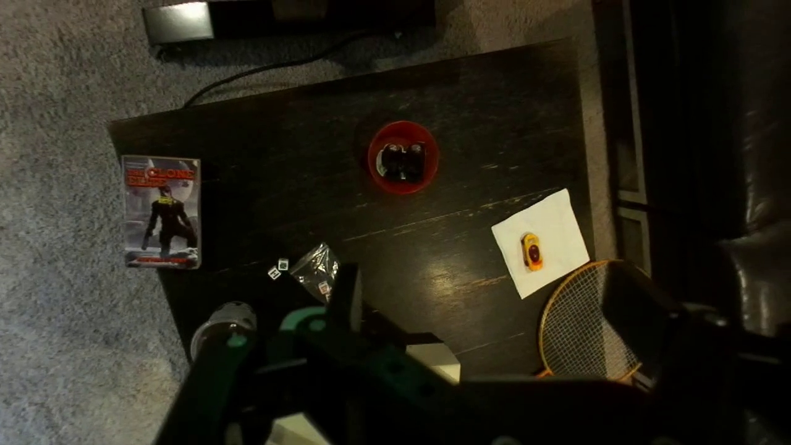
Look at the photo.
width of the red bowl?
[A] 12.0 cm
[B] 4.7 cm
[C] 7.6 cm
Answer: A
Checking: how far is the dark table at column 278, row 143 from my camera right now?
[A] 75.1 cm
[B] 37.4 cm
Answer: A
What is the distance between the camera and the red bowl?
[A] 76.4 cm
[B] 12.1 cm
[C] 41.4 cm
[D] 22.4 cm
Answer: A
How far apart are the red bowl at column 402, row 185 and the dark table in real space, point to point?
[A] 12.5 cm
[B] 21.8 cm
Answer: B
